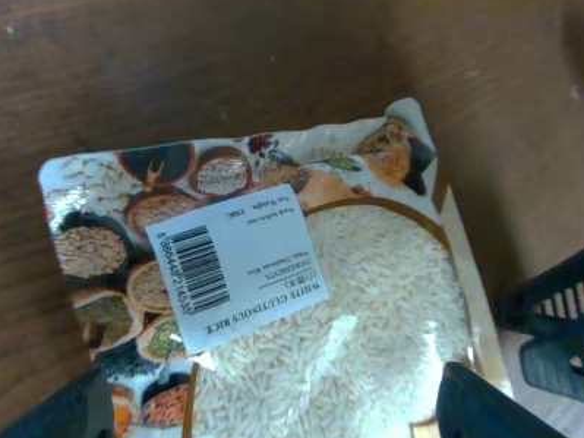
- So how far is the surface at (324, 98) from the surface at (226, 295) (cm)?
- Looks like 10.1 centimeters.
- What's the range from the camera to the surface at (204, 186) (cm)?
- Somewhere near 14.7 centimeters.
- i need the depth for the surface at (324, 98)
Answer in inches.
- 8.0 inches or so.
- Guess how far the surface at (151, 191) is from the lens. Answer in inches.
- Around 5.5 inches.
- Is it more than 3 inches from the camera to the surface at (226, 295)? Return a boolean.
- True
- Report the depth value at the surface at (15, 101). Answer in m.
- 0.141 meters, roughly.
